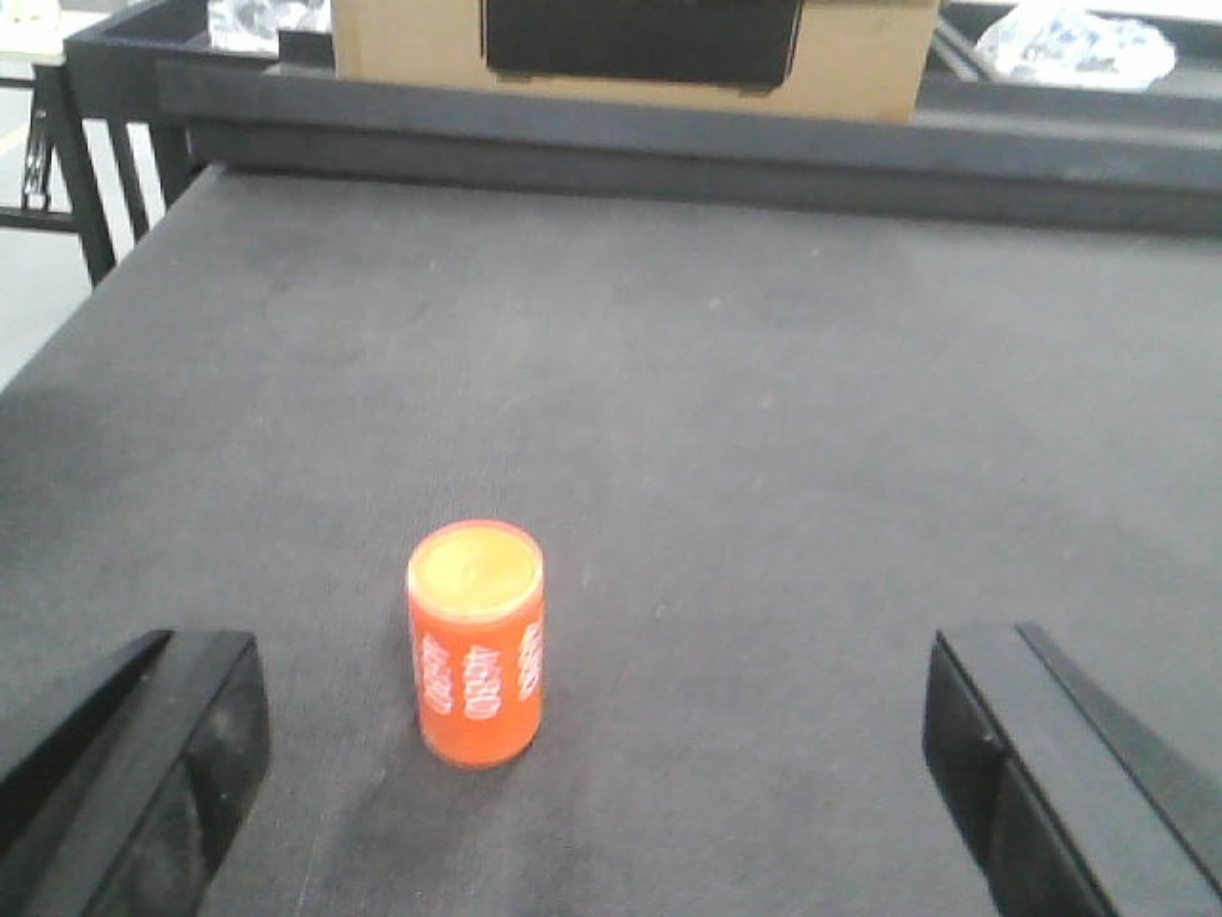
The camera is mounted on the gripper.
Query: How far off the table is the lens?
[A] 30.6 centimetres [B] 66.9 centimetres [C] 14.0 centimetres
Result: A
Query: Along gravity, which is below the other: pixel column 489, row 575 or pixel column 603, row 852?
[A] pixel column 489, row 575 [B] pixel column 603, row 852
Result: B
